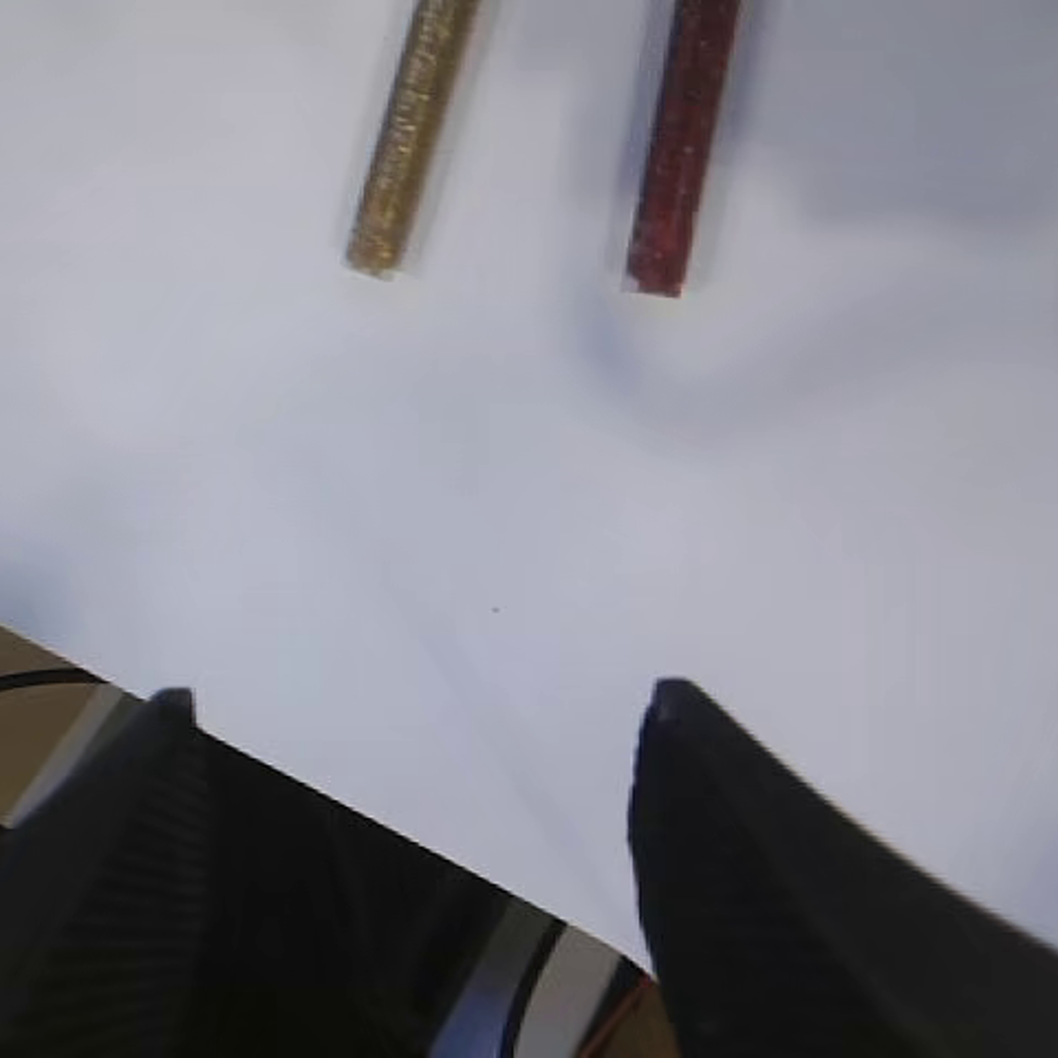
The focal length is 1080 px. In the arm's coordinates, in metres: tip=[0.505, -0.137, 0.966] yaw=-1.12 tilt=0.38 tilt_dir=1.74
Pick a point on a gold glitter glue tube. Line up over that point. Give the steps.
Gold glitter glue tube: pixel (391, 175)
Spot straight below the gripper: (642, 384)
Gap right in the image: about -0.066 m
Gap up in the image: about 0.051 m
Image right, in the arm's axes = (cos(yaw), sin(yaw)) = (cos(-1.12), sin(-1.12)) = (0.436, -0.900)
Image up, in the arm's axes = (-sin(yaw), cos(yaw)) = (0.900, 0.436)
Move = gap right * image right + gap up * image up = -0.066 * (0.436, -0.900) + 0.051 * (0.900, 0.436) = (0.017, 0.082) m
Goal = tip + move = (0.505, -0.137) + (0.017, 0.082) = (0.522, -0.055) m
Length of the move = sqrt(0.017^2 + 0.082^2) = 0.084 m
Lined up before the move (within 0.02 m)? 0.084 >= 0.02, so no
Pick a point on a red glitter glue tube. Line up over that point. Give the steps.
Red glitter glue tube: pixel (699, 60)
Spot straight below the gripper: (642, 384)
Gap right in the image: about 0.008 m
Gap up in the image: about 0.076 m
Image right, in the arm's axes = (cos(yaw), sin(yaw)) = (cos(-1.12), sin(-1.12)) = (0.436, -0.900)
Image up, in the arm's axes = (-sin(yaw), cos(yaw)) = (0.900, 0.436)
Move = gap right * image right + gap up * image up = 0.008 * (0.436, -0.900) + 0.076 * (0.900, 0.436) = (0.072, 0.026) m
Goal = tip + move = (0.505, -0.137) + (0.072, 0.026) = (0.577, -0.111) m
Length of the move = sqrt(0.072^2 + 0.026^2) = 0.077 m
Lined up before the move (within 0.02 m)? 0.077 >= 0.02, so no
